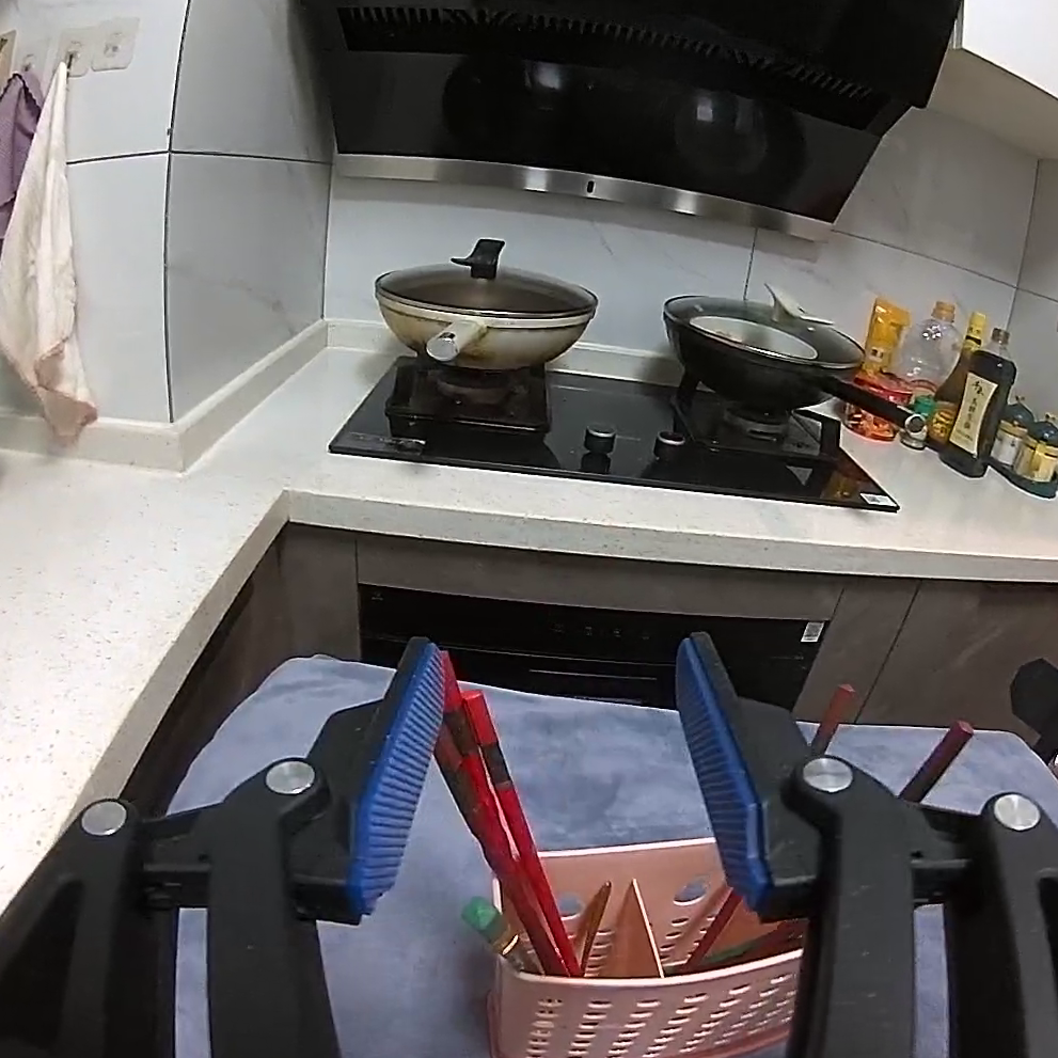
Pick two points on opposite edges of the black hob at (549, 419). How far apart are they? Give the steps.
Real span ≈ 72.0 cm
Edges: (364, 400), (845, 451)
Span in the image = sqrt((845 - 364)^2 + (451 - 400)^2) = 484 px
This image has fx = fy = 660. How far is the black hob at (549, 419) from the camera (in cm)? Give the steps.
Depth = focal length * real span / span in the image = 660 * 72.0 / 484 = 98.2 cm
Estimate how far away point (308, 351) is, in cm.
107.5
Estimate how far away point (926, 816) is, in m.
0.073
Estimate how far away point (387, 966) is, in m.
0.282
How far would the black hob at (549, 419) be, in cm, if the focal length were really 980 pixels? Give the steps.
Depth = focal length * real span / span in the image = 980 * 72.0 / 484 = 145.8 cm
